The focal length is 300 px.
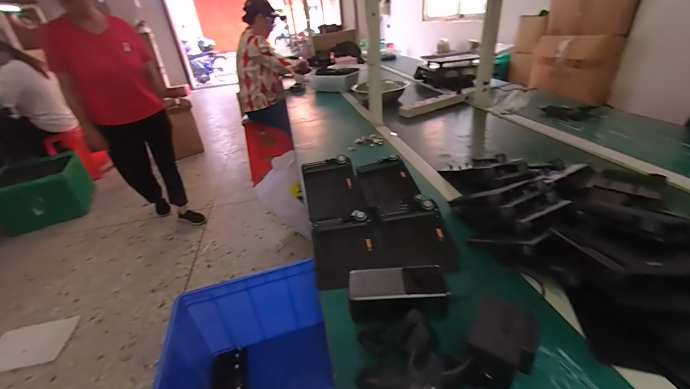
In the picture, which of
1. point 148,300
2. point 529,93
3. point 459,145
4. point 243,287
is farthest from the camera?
point 148,300

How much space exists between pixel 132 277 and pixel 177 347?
0.916 m

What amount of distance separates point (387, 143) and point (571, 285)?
680 millimetres

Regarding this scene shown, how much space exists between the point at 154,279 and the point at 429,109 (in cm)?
176.0

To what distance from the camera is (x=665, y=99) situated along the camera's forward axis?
6.243 feet

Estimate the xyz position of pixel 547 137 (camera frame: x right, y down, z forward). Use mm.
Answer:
(684, -190, 1017)

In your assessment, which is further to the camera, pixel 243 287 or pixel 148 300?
pixel 148 300

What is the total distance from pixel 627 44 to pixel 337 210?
2597 millimetres

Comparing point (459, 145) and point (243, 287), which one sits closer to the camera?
point (459, 145)

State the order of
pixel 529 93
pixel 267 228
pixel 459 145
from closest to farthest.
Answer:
pixel 459 145, pixel 529 93, pixel 267 228

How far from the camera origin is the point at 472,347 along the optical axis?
0.967ft

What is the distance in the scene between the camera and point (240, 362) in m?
1.151

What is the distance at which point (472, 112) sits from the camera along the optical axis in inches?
50.49

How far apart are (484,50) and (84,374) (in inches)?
83.24

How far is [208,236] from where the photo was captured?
206.7 cm

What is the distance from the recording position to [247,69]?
2309mm

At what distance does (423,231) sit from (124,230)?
2.549m

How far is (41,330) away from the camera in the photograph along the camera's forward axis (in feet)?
4.797

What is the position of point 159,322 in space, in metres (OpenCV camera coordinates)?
(-0.900, 0.617, 1.461)

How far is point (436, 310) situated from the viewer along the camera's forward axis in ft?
1.285

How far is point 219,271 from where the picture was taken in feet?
5.840

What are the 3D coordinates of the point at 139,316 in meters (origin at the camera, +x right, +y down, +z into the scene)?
(-1.011, 0.600, 1.488)

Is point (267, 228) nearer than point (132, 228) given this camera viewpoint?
Yes
